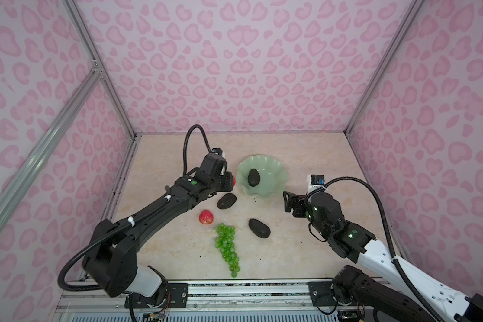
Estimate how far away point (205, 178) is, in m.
0.638
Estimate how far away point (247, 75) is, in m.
1.019
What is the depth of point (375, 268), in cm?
51.5
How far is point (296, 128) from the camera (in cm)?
126.0
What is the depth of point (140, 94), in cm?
108.6
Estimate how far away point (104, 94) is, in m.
1.023
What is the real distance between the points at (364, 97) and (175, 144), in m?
0.963
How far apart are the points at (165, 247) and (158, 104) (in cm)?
66.8
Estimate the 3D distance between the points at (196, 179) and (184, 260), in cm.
37.0
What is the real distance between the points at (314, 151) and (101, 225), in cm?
100.3
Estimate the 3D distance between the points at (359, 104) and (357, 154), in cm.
25.8
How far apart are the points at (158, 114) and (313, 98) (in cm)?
78.4
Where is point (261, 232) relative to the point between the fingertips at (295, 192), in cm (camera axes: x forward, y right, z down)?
3.9, -11.7, 15.5
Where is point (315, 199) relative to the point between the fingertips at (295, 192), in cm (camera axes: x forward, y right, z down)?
-19.7, -0.5, -1.7
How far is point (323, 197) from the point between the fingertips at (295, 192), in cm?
20.0
